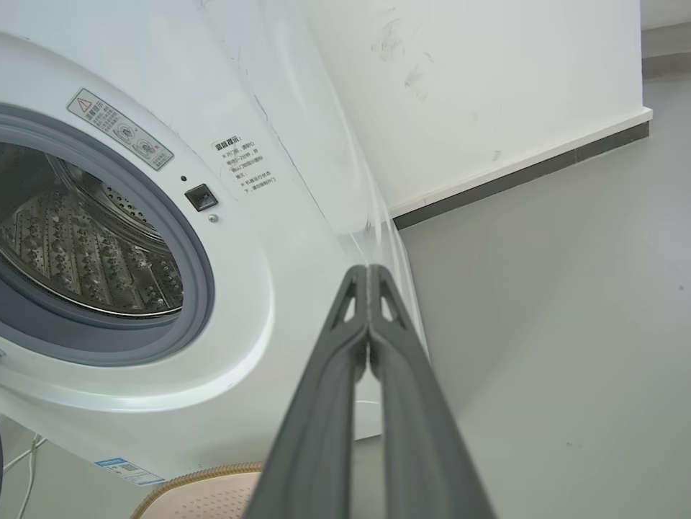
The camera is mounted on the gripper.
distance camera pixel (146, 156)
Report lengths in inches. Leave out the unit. 12.4
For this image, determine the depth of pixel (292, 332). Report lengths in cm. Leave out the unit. 41.7
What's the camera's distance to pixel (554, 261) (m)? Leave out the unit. 0.700
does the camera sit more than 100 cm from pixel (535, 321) Nope.
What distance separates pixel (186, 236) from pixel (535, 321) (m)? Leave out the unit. 0.582
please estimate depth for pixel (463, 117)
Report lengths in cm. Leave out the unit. 84.6
